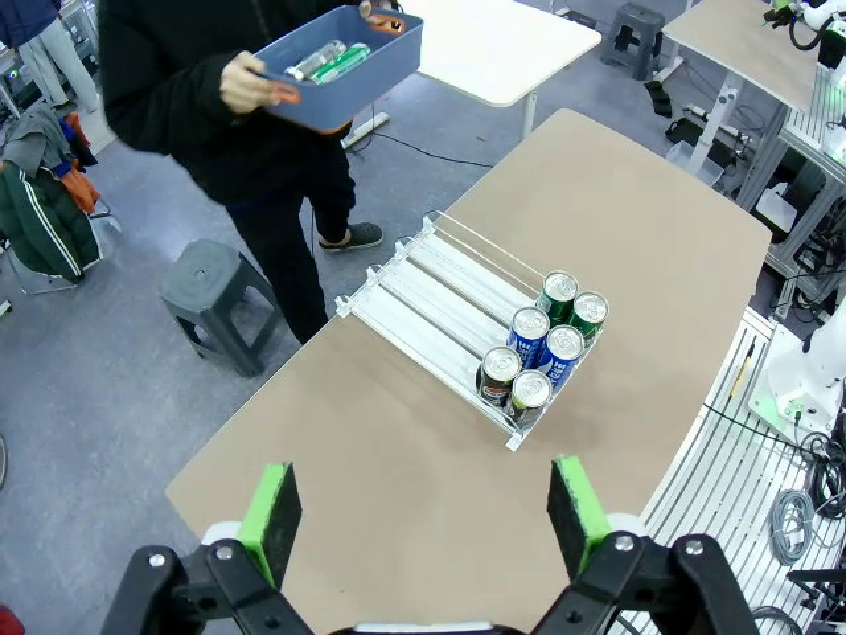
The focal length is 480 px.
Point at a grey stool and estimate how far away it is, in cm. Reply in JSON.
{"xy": [204, 285], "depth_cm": 142.5}
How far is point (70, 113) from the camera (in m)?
1.623
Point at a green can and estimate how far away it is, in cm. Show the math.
Location: (588, 316)
Endpoints: (578, 330), (599, 293)
Span in the image = √((599 − 578)² + (330 − 293)²) = 43 px
True span ≈ 6.1 cm
Depth = focal length × true span / span in the image = 480 × 6.1 / 43 = 68.1 cm
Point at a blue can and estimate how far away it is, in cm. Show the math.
Location: (530, 324)
Endpoints: (510, 330), (542, 342)
Span in the image = √((542 − 510)² + (342 − 330)²) = 34 px
True span ≈ 4.7 cm
Depth = focal length × true span / span in the image = 480 × 4.7 / 34 = 66.4 cm
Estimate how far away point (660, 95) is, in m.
2.434
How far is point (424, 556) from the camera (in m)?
0.620
